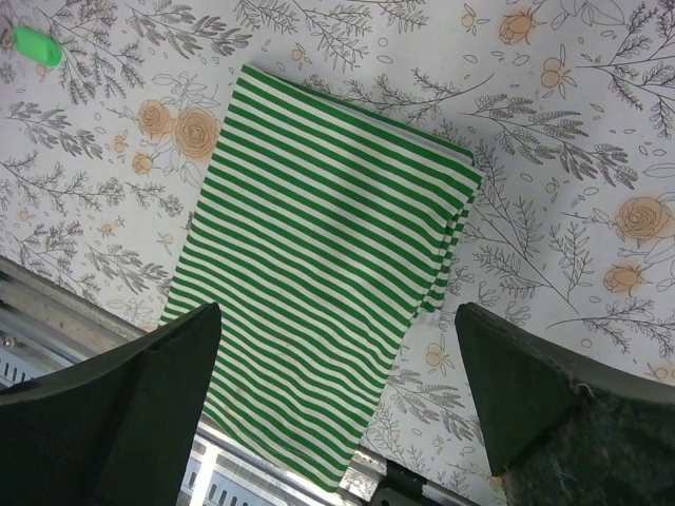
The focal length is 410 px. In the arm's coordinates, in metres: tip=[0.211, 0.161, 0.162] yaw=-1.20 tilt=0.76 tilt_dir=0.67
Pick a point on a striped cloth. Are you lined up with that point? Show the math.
Striped cloth: pixel (331, 211)
Going straight down, the gripper lands at: (398, 254)
Gap right in the image ~ -0.049 m
Gap up in the image ~ 0.030 m
Image right, in the arm's axes = (cos(yaw), sin(yaw)) = (cos(-1.20), sin(-1.20)) = (0.362, -0.932)
Image up, in the arm's axes = (-sin(yaw), cos(yaw)) = (0.932, 0.362)
Move = gap right * image right + gap up * image up = -0.049 * (0.362, -0.932) + 0.030 * (0.932, 0.362) = (0.010, 0.057) m
Goal = tip + move = (0.211, 0.161) + (0.010, 0.057) = (0.221, 0.218) m
Length of the move = sqrt(0.010**2 + 0.057**2) = 0.058 m
Lined up (within 0.02 m)? 0.058 >= 0.02, so no
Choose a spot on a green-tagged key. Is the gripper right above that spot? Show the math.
Green-tagged key: pixel (34, 44)
Going straight down, the gripper lands at: (398, 254)
Gap right in the image ~ -0.308 m
Gap up in the image ~ 0.168 m
Image right, in the arm's axes = (cos(yaw), sin(yaw)) = (cos(-1.20), sin(-1.20)) = (0.362, -0.932)
Image up, in the arm's axes = (-sin(yaw), cos(yaw)) = (0.932, 0.362)
Move = gap right * image right + gap up * image up = -0.308 * (0.362, -0.932) + 0.168 * (0.932, 0.362) = (0.045, 0.348) m
Goal = tip + move = (0.211, 0.161) + (0.045, 0.348) = (0.256, 0.509) m
Length of the move = sqrt(0.045**2 + 0.348**2) = 0.351 m
Lined up (within 0.02 m)? 0.351 >= 0.02, so no
